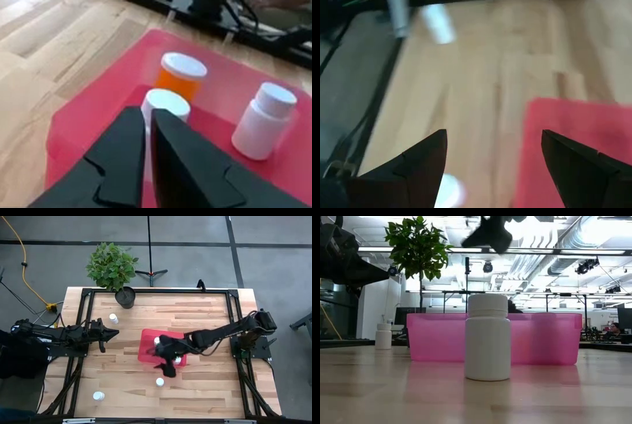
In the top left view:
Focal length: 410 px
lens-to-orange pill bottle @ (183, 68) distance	38.7 cm.
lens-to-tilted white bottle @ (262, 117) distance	38.7 cm.
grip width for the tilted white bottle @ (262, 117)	4.0 cm.
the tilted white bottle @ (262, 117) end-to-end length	7.7 cm.
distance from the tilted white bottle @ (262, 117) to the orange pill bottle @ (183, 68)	8.9 cm.
